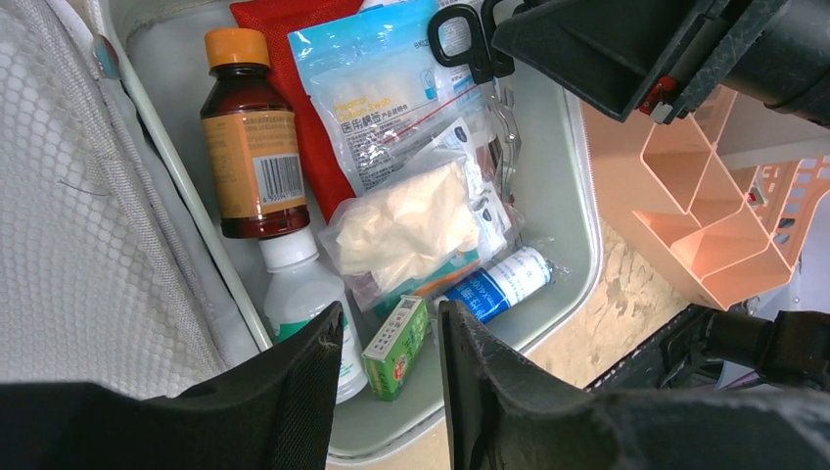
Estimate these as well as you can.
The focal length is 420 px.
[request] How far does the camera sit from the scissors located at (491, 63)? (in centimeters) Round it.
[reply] 26 cm.
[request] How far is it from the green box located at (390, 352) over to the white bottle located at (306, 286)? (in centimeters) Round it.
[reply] 6 cm.
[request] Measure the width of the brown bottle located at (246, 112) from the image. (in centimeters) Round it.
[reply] 4 cm.
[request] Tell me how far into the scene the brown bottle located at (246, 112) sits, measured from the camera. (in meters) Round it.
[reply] 0.19 m.
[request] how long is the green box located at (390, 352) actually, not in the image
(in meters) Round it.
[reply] 0.06 m.
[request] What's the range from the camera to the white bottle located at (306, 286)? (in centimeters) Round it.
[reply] 22 cm.
